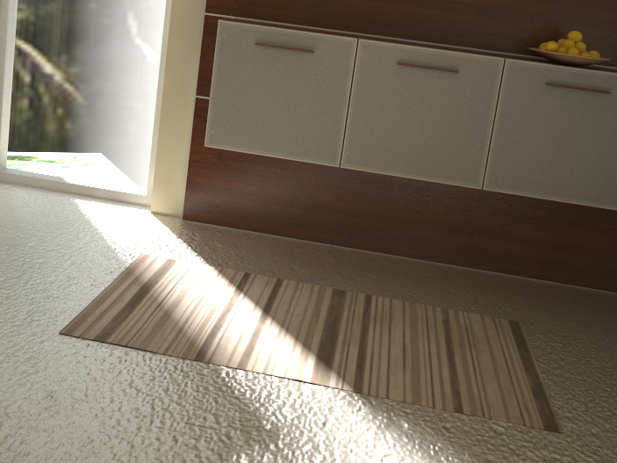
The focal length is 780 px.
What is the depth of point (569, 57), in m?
3.331
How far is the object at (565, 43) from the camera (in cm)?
334.4
